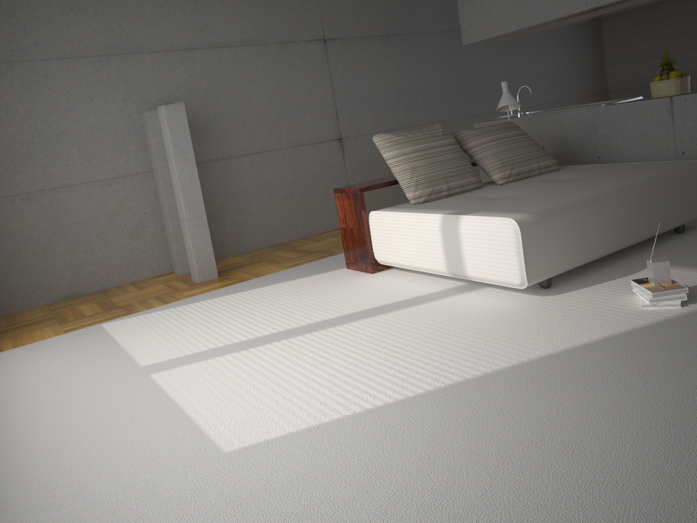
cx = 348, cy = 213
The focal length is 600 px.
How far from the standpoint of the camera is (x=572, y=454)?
203 centimetres

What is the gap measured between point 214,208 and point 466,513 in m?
5.29

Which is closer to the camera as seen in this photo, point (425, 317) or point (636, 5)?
point (425, 317)

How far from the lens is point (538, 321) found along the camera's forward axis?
330 cm

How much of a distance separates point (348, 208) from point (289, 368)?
2.05 metres

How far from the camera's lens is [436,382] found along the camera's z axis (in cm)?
275

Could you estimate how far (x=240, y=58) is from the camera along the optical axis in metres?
6.80

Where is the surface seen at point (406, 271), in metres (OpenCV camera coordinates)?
(0.47, 0.47, 4.85)

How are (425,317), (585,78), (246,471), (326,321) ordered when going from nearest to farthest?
(246,471) → (425,317) → (326,321) → (585,78)

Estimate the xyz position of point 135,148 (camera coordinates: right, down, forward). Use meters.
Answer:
(-2.20, -0.67, 6.23)

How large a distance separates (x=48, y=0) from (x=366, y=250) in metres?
3.91

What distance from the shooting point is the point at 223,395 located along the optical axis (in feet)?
9.83

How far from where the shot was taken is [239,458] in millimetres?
2363

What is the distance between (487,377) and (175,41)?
5131 millimetres

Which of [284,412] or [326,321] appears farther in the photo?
[326,321]

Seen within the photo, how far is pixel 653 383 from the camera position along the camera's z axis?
2.42 metres

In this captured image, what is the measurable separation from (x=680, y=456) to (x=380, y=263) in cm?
313

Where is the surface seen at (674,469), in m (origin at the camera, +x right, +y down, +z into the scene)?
(1.01, 0.80, 1.87)

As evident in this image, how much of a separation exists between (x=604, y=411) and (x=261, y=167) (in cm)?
526

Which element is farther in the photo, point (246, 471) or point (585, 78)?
point (585, 78)

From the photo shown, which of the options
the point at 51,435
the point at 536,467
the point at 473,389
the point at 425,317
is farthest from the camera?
the point at 425,317

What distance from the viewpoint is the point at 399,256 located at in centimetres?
462

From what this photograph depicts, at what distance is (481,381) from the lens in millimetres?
2684
